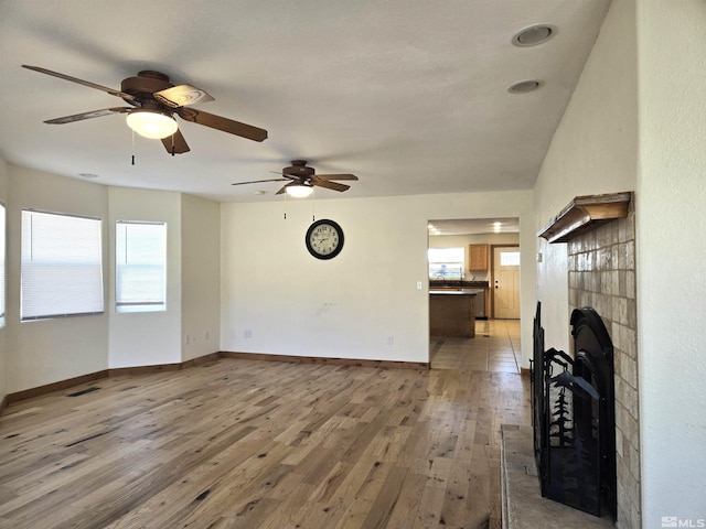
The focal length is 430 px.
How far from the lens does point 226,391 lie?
4934mm

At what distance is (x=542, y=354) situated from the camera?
1891mm

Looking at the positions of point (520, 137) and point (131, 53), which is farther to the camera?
point (520, 137)

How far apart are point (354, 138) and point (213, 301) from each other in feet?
14.1

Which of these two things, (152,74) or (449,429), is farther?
(449,429)

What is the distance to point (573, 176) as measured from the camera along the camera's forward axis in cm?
263

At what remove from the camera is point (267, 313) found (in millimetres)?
6855

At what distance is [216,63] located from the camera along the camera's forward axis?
2256mm

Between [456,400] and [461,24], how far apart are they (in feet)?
12.1

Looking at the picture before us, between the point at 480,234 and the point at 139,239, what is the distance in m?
8.93

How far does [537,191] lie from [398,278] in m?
2.20

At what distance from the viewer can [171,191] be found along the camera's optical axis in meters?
5.92

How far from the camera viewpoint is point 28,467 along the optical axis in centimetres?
298

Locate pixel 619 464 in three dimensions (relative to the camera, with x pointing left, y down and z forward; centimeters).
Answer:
(-98, 73, 158)

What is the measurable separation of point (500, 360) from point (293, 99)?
5.21 meters

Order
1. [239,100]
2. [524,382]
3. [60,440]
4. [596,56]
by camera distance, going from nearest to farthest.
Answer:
1. [596,56]
2. [239,100]
3. [60,440]
4. [524,382]

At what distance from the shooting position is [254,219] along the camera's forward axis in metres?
6.95

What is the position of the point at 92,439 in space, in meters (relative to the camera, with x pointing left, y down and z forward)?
(2.12, 1.42, 3.51)

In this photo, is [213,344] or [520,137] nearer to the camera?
[520,137]

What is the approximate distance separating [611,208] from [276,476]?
2.51 m

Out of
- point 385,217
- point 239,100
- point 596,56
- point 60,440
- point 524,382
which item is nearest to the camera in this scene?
point 596,56

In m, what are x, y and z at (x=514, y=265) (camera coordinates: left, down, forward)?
(-4.43, 0.02, 11.83)

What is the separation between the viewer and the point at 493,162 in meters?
4.32
